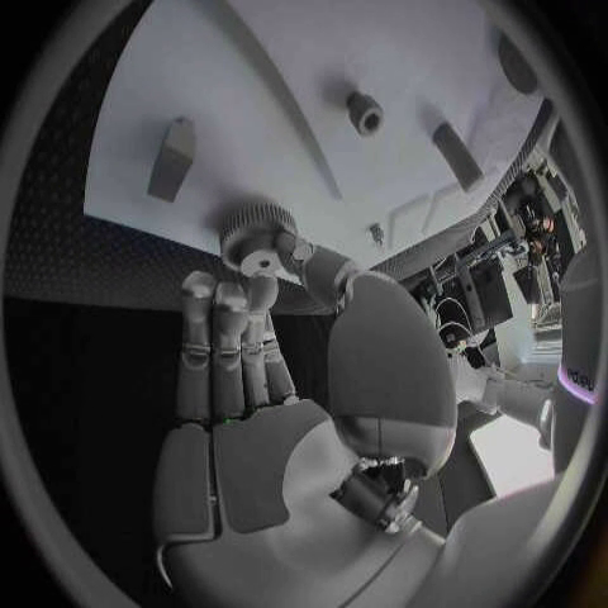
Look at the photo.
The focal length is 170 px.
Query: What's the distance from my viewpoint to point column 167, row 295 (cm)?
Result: 17.5 cm
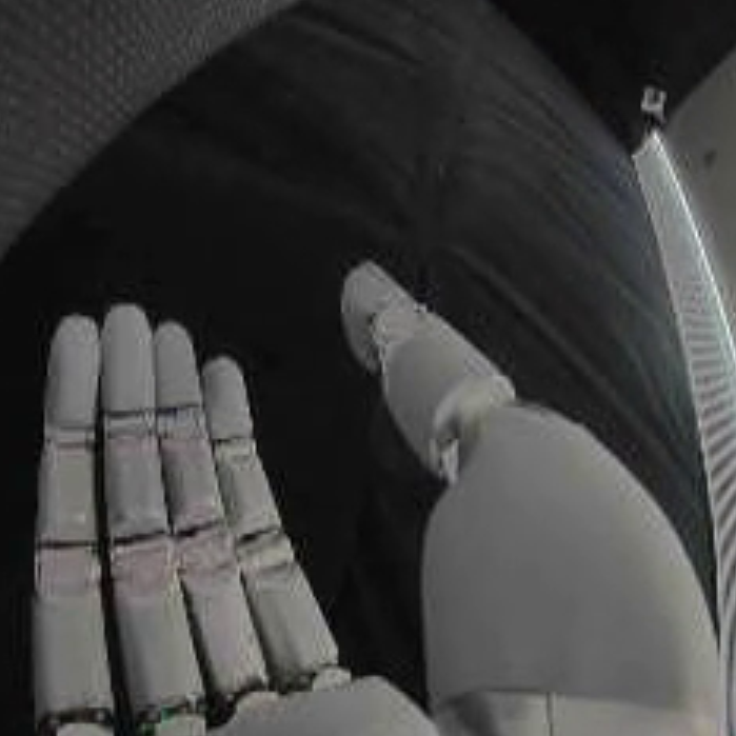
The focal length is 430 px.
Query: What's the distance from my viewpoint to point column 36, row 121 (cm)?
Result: 18.8 cm
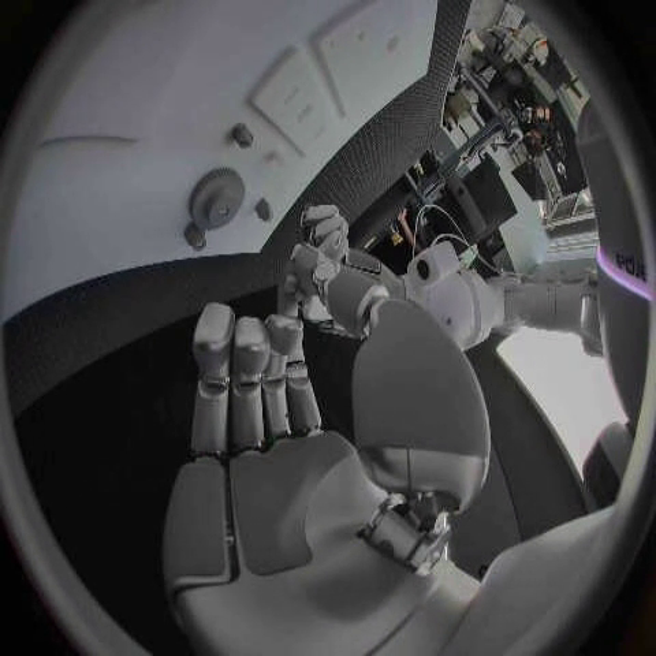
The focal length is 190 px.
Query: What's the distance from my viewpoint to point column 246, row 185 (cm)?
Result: 17.3 cm
